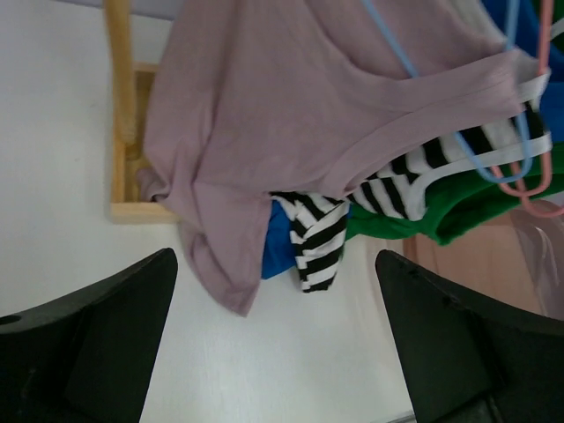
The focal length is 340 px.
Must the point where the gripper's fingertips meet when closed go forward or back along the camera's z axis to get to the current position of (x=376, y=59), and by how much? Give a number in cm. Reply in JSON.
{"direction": "forward", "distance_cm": 11.8}

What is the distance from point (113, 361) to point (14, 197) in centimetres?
46.9

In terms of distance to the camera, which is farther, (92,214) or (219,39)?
(92,214)

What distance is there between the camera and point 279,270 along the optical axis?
524mm

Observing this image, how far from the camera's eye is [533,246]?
719 mm

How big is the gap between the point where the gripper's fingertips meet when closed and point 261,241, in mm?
354

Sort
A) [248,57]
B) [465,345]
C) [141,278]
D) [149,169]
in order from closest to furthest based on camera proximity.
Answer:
1. [465,345]
2. [141,278]
3. [248,57]
4. [149,169]

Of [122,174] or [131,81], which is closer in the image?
[131,81]

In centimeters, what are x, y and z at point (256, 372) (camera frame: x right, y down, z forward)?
(-3.8, 22.3, 48.3)

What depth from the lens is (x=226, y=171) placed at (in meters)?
0.425

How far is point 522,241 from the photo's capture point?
735 millimetres

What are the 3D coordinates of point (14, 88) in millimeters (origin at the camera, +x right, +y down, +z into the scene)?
(-383, -180, 484)

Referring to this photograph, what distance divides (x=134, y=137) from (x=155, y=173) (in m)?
0.062

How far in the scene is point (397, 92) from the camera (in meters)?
0.257

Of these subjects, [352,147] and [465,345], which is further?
[352,147]

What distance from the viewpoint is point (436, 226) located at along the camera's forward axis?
1.264 feet

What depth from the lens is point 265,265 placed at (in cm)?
51.9

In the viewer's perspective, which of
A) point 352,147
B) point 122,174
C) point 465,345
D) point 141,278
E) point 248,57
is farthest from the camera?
point 122,174

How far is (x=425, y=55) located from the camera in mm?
242

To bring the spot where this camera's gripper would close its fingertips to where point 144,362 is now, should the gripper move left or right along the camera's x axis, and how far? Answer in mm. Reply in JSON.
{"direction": "left", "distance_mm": 45}

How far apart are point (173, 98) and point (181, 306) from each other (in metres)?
0.276

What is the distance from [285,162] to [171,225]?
220 mm

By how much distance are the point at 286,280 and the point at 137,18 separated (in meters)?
0.515

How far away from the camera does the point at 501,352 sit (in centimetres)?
6.7

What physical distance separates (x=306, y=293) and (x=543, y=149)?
37.8 cm

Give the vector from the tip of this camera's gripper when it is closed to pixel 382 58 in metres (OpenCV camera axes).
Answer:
(0.079, -0.140, 0.114)

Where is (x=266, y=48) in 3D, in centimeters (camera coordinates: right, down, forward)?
(-1.6, -16.2, 33.3)
